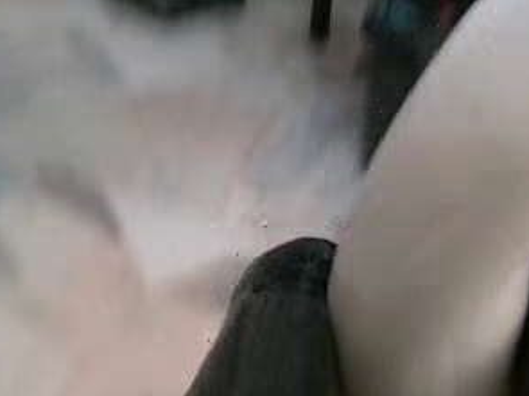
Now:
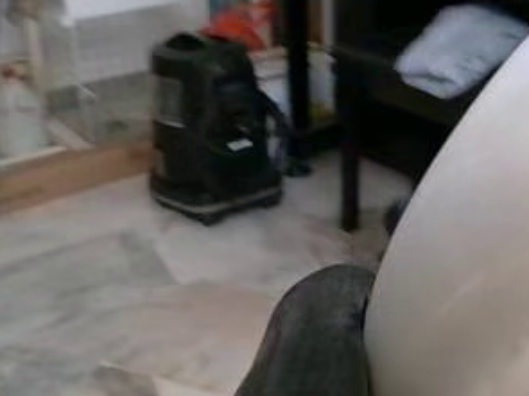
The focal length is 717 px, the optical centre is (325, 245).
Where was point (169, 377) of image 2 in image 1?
[119, 183]
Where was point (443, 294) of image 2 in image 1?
moved
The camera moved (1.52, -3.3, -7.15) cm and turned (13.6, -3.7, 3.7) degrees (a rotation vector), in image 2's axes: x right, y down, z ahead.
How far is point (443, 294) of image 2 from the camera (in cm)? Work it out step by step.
In image 1: it moved, so can't triangulate
Depth by eye ≈ 6.3 cm
